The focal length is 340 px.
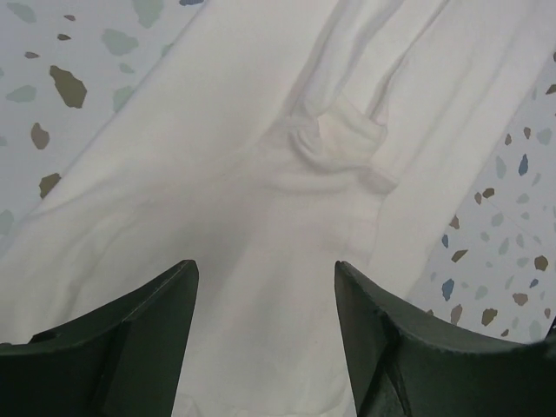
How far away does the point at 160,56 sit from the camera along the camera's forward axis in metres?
0.205

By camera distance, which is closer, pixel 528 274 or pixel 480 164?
pixel 480 164

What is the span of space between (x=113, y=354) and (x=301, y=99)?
20.0 centimetres

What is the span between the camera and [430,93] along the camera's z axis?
268mm

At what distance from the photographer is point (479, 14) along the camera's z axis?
0.913 feet

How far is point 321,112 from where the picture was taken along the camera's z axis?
9.45 inches

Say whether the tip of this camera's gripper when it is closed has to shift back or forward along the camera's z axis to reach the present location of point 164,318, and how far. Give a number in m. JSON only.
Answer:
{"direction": "back", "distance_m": 0.043}

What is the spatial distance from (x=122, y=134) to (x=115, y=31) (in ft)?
0.195

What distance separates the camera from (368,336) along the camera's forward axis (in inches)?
3.65

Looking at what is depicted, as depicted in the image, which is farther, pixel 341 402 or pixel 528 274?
pixel 528 274

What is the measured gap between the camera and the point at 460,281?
11.50 inches

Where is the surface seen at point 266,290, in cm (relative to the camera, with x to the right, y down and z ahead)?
(-1.2, 5.5, 23.6)

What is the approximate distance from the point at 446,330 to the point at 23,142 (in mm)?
222

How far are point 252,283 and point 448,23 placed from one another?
10.05 inches

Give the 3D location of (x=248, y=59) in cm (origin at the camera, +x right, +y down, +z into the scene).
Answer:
(-2.3, -10.0, 22.1)

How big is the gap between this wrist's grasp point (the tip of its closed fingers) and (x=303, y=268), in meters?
0.100

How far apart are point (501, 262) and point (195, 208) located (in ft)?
0.903

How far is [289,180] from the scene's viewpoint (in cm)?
23.6

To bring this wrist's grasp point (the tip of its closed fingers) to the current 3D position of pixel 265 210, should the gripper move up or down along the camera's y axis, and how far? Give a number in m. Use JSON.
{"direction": "up", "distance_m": 0.025}

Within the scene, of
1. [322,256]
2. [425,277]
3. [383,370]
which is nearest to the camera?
[383,370]

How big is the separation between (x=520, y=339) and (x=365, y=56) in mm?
299

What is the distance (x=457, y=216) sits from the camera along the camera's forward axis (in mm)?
286

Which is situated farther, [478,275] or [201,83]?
[478,275]

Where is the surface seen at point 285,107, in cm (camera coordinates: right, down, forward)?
(0.1, -7.1, 23.1)

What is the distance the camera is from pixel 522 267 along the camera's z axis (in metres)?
0.315

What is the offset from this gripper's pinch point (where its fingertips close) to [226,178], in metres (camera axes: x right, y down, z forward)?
(-0.029, -0.046, 0.074)

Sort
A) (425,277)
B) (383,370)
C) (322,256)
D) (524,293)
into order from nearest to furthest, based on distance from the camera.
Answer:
1. (383,370)
2. (322,256)
3. (425,277)
4. (524,293)
